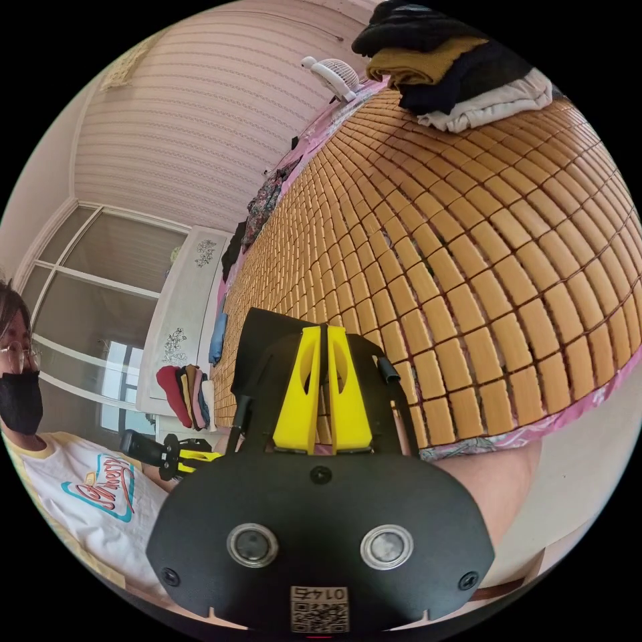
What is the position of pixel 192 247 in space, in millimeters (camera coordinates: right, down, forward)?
(-1244, -754, 1451)

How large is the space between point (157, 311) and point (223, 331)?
775mm

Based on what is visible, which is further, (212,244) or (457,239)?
(212,244)

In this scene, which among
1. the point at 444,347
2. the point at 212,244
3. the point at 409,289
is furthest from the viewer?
the point at 212,244

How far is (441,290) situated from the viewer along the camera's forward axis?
0.14m

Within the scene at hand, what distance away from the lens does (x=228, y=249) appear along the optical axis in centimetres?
138.6

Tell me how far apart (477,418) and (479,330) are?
2.46 inches

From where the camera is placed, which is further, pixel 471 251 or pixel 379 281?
pixel 379 281

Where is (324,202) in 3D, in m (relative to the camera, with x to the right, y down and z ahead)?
(0.005, -0.258, 0.341)

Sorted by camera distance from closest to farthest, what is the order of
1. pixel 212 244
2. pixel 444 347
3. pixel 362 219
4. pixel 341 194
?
pixel 444 347 → pixel 362 219 → pixel 341 194 → pixel 212 244

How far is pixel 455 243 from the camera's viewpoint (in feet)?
0.42

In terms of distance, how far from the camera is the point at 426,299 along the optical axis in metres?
0.14

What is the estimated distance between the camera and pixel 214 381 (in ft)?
3.08

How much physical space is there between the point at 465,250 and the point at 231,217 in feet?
6.98

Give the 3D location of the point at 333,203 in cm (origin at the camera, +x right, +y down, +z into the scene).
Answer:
(2.2, -23.2, 31.0)

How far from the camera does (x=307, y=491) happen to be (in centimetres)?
3.9

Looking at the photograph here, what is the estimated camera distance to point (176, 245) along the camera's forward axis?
1.62 m

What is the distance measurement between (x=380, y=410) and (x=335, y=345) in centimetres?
4.5

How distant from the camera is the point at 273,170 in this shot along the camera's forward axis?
3.990 ft

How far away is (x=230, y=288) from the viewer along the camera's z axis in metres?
1.12

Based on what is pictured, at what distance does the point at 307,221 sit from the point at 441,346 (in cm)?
38.4

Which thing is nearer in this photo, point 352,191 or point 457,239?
point 457,239

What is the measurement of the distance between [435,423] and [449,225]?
0.17 metres
